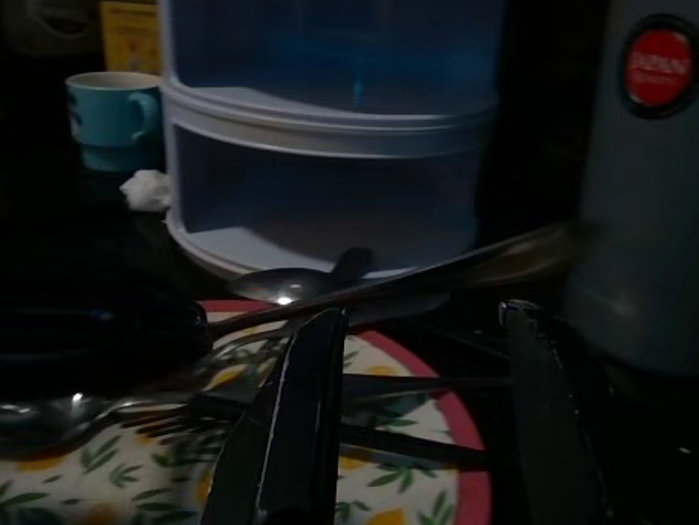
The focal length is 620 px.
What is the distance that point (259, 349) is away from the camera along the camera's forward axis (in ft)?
0.93

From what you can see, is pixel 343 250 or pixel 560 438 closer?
pixel 560 438

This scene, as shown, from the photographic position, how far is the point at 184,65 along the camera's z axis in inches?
14.74

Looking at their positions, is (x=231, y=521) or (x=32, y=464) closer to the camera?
(x=231, y=521)

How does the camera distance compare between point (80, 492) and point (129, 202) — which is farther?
point (129, 202)

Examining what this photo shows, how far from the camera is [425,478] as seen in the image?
0.761 feet

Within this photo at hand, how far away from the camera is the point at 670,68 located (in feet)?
0.87

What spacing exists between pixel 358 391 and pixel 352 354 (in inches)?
1.05

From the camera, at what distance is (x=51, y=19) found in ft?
1.96

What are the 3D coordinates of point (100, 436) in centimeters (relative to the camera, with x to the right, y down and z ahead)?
(-9.7, 6.8, 24.9)

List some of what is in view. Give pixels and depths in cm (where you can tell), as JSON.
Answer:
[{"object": "blue mug", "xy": [118, 118], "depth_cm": 52.9}, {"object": "white stacked container", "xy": [323, 104]}]

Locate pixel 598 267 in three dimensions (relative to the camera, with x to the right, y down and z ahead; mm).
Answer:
(135, 2, 329)

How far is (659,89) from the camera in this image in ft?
0.89

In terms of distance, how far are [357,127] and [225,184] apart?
12.4 centimetres

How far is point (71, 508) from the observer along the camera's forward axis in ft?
0.72

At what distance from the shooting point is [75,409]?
9.88 inches

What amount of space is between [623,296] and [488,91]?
0.18 m

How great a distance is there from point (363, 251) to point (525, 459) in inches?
12.37
